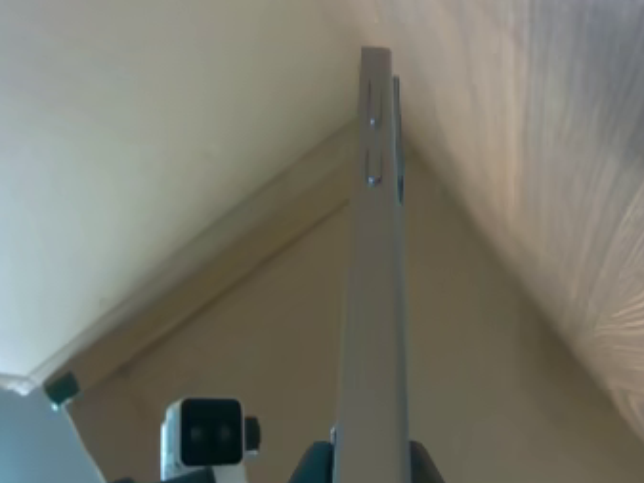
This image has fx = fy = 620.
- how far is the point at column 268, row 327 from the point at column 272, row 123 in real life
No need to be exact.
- 329mm.
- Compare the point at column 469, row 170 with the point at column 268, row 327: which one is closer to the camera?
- The point at column 469, row 170.
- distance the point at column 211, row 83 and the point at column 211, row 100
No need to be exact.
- 31mm.
